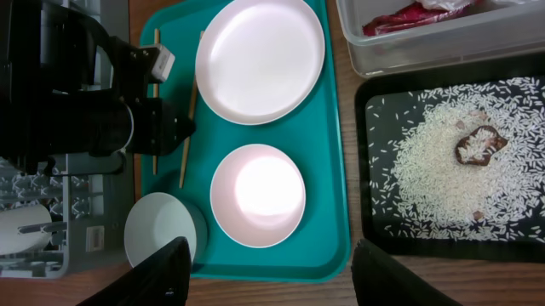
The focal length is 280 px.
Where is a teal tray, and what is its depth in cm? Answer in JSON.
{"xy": [307, 259], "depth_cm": 34.1}
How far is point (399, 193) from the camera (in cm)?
31.2
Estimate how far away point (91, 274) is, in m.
0.465
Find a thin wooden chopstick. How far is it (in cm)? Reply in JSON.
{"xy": [193, 89], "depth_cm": 42.0}
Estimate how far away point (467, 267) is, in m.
0.286
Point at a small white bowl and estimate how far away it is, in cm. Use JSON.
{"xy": [258, 185], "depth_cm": 35.8}
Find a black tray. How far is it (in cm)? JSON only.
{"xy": [492, 70], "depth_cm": 28.5}
